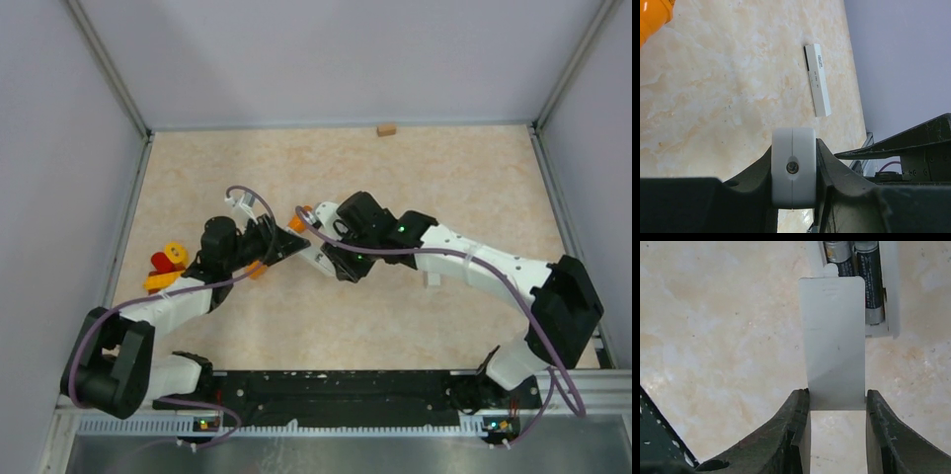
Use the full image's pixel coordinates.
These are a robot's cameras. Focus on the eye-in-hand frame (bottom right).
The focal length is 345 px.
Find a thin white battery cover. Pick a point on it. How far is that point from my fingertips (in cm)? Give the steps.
Where the fingertips would meet: pixel (838, 397), depth ≈ 14.9 cm
Thin white battery cover: pixel (832, 343), depth ≈ 13.4 cm
Forward = object depth − fingertip depth = 13.4 − 14.9 = -1.5 cm
Right of the fingertips ≈ -0.2 cm
Down from the fingertips ≈ -2.3 cm
Straight-line distance = √(forward² + right² + down²) = √((-1.5)² + (-0.2)² + (-2.3)²) = 2.8 cm
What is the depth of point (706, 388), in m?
0.282
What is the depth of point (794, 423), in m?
0.103
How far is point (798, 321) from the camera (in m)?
0.262
